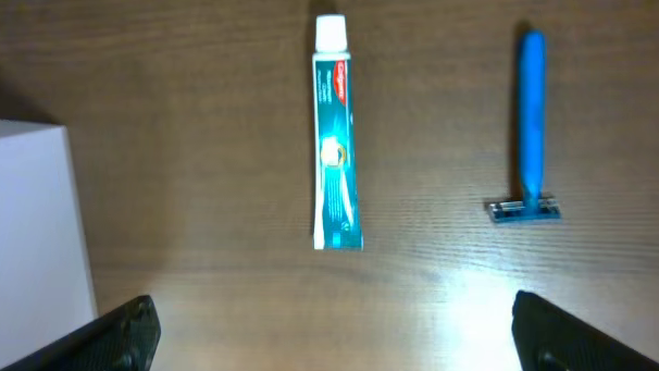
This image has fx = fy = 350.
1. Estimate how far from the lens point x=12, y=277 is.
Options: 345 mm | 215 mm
215 mm
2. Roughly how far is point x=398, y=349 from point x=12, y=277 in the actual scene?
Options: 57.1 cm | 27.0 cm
27.0 cm
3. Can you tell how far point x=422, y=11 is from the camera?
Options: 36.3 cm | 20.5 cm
20.5 cm
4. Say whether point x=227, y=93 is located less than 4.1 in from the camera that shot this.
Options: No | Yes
No
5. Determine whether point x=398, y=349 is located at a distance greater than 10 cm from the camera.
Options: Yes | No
Yes
